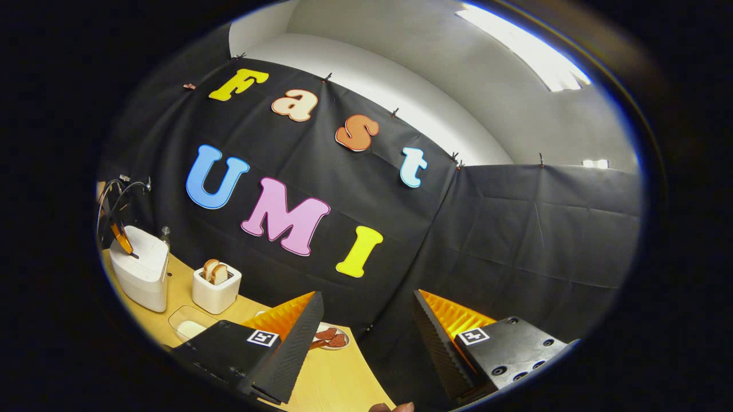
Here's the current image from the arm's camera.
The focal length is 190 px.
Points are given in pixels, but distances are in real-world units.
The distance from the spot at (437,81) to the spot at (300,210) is 211 cm.
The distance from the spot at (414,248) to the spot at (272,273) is 80 cm.
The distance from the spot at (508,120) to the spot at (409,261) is 207 cm.
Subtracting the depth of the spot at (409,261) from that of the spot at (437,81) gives 43 cm.
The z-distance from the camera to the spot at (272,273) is 74 cm.
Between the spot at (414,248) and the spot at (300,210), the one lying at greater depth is the spot at (414,248).
